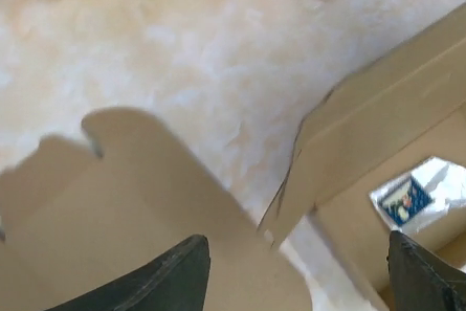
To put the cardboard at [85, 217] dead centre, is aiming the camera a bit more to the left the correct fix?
Yes.
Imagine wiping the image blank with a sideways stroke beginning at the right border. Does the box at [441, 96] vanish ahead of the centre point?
Yes.
